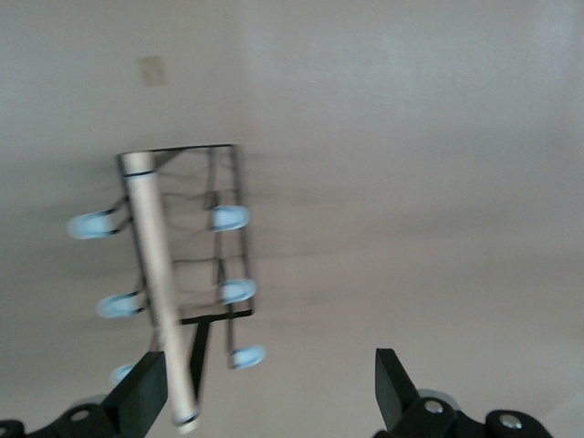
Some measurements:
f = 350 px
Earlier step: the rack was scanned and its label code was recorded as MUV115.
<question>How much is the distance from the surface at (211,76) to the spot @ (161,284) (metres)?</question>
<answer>0.242 meters.</answer>
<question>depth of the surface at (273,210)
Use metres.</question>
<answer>0.451 meters.</answer>
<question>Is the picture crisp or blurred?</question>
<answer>Blurred</answer>
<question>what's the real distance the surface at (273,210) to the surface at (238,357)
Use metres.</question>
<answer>0.186 meters.</answer>
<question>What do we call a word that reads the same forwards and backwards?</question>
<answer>A word that reads the same both ways is called a palindrome.</answer>
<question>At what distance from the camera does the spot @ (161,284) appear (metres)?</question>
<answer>0.275 meters.</answer>
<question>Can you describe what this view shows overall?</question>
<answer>A black wire frame with light blue tipped prongs stands out against a plain, pale background, with a long off-white rod running along it. Dark gripper parts reach in from the bottom corners, and there is a small beige square near the upper left.</answer>
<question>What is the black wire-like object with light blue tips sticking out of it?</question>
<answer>A black metal rack or frame</answer>
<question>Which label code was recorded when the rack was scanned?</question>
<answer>The recorded label code was MUV115.</answer>
